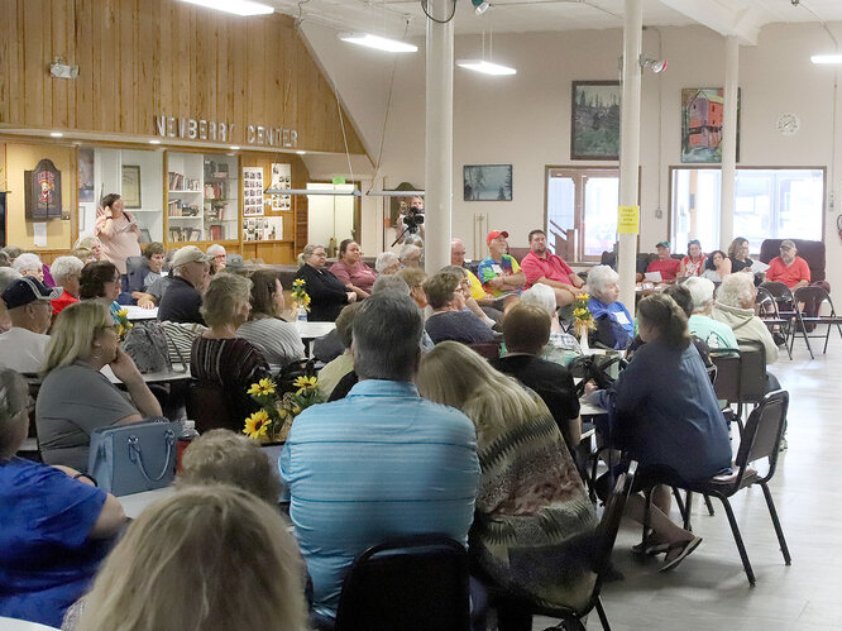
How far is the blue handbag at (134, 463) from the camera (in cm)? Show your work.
Opposite edges: (89, 455), (177, 455)
Actual size ≈ 27.1 cm
Size in pixels = 177 - 89 = 88 px
Focal length ≈ 1160 px
Depth = focal length * actual size / size in pixels = 1160 * 27.1 / 88 = 357.2 cm
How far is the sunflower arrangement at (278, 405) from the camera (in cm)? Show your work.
Opposite edges: (249, 396), (323, 396)
Actual size ≈ 25.7 cm
Size in pixels = 323 - 249 = 74 px
Depth = focal length * actual size / size in pixels = 1160 * 25.7 / 74 = 402.9 cm
